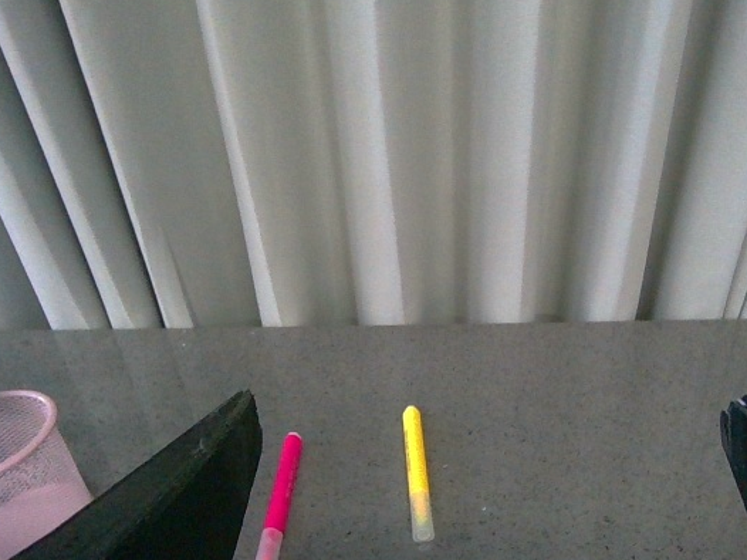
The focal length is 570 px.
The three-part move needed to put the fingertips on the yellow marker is 26 millimeters to the left, 288 millimeters down and 224 millimeters forward.
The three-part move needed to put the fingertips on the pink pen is 129 millimeters to the left, 288 millimeters down and 210 millimeters forward.
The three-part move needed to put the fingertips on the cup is 264 millimeters to the left, 210 millimeters down and 165 millimeters forward.
